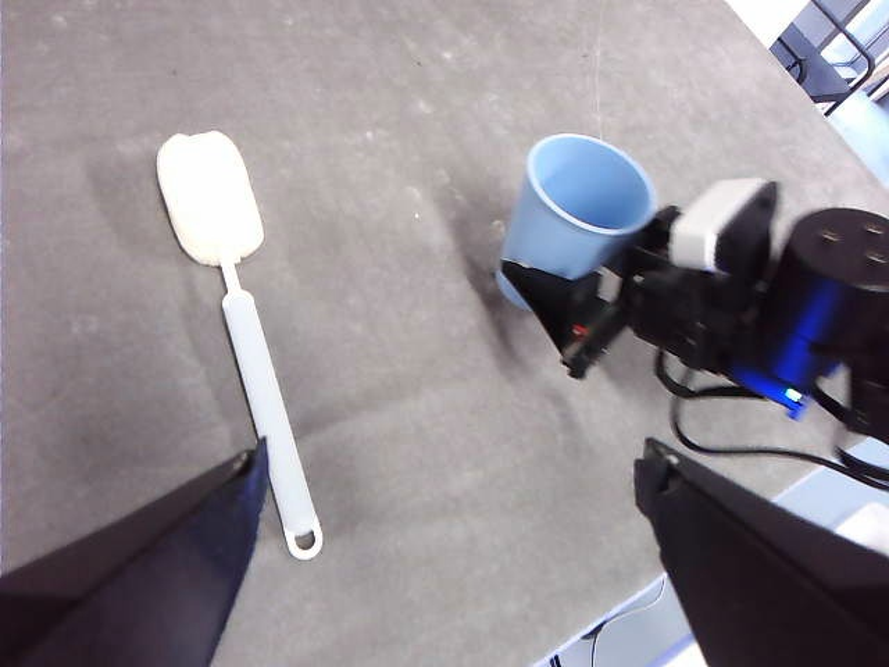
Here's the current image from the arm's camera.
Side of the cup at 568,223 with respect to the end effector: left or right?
Going by the photo, right.

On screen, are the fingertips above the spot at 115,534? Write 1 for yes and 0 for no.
1.

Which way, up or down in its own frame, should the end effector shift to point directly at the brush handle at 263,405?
You'd move down.

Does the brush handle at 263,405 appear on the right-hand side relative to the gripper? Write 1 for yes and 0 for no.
0

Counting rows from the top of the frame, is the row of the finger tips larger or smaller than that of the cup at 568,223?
The row number is larger for the finger tips.

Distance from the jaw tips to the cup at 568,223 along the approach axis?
It's 25.5 centimetres.

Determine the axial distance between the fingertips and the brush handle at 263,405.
Roughly 21.5 centimetres.

